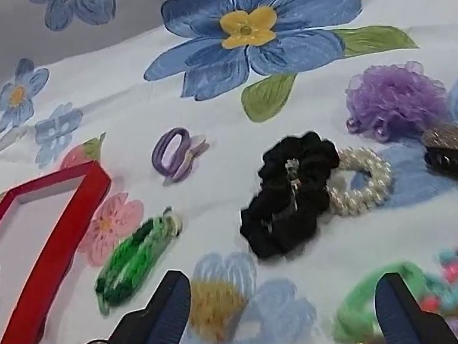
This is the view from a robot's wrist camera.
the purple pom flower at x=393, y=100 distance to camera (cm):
28
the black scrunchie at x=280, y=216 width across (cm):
5
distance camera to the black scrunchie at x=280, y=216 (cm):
24
